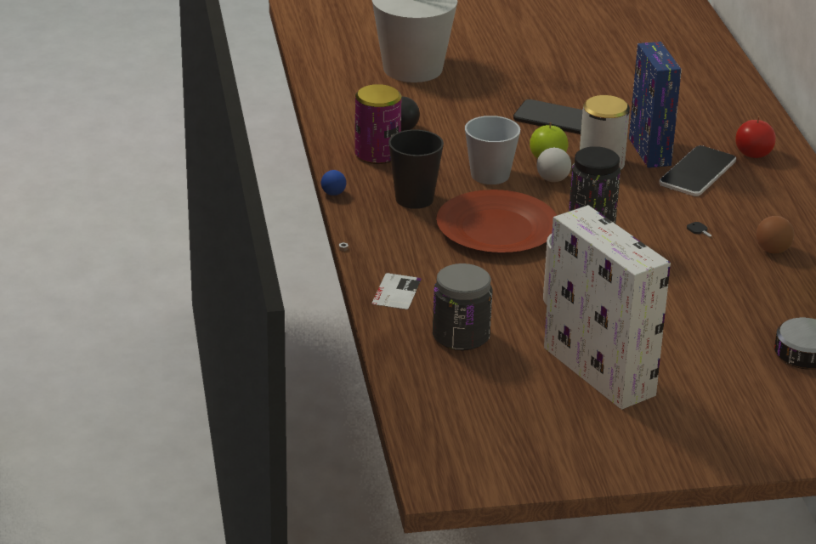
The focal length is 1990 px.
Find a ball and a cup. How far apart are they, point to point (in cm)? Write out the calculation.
Ball: pixel (553, 165), depth ≈ 313.8 cm
Cup: pixel (491, 148), depth ≈ 311.5 cm
Difference across the image ≈ 10.2 cm
Depth difference = 313.8 - 311.5 = 2.3 cm
Distance = sqrt(difference across the image^2 + depth difference^2) = sqrt(10.2^2 + 2.3^2) = 10.5 cm
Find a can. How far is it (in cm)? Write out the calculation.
Position in the image: (376, 121)
Edges: (377, 163), (378, 84)
Apparent span = sqrt((378 - 377)^2 + (163 - 84)^2) = 79 px
Actual span ≈ 12.7 cm
Depth = focal length * actual span / apparent span = 1990 * 12.7 / 79 = 319.9 cm
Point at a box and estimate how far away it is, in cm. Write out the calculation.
Position in the image: (654, 104)
Edges: (649, 167), (660, 41)
Apparent span = sqrt((660 - 649)^2 + (167 - 41)^2) = 126 px
Actual span ≈ 20.2 cm
Depth = focal length * actual span / apparent span = 1990 * 20.2 / 126 = 319.0 cm
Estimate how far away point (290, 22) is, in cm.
365.4
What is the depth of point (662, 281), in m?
2.581
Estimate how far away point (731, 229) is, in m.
3.063
